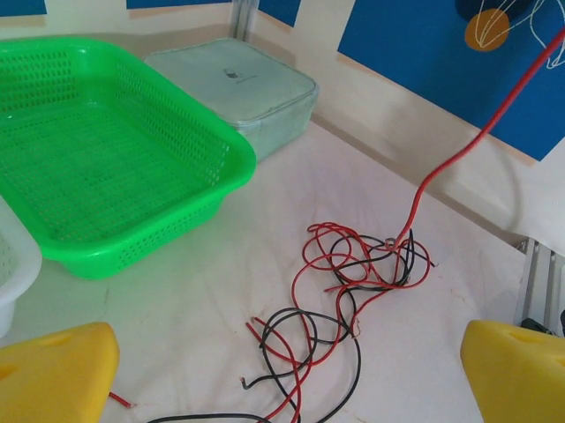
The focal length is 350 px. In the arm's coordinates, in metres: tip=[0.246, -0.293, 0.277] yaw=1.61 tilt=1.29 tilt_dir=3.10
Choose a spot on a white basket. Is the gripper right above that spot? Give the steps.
White basket: at (20, 255)
Where the gripper would land: below the picture
Error right in the picture ≈ -0.164 m
Error up in the picture ≈ 0.121 m
Picture right, in the arm's axes = (cos(yaw), sin(yaw)) = (cos(1.61), sin(1.61)) = (-0.039, 0.999)
Picture up, in the arm's axes = (-sin(yaw), cos(yaw)) = (-0.999, -0.039)
Move = error right · picture right + error up · picture up = -0.164 · (-0.039, 0.999) + 0.121 · (-0.999, -0.039) = (-0.114, -0.169) m
Target = tip + move = (0.246, -0.293) + (-0.114, -0.169) = (0.132, -0.462) m
Length of the move = √((-0.114)² + (-0.169)²) = 0.204 m
Lined up (within 0.02 m)? 0.204 ≥ 0.02, so no
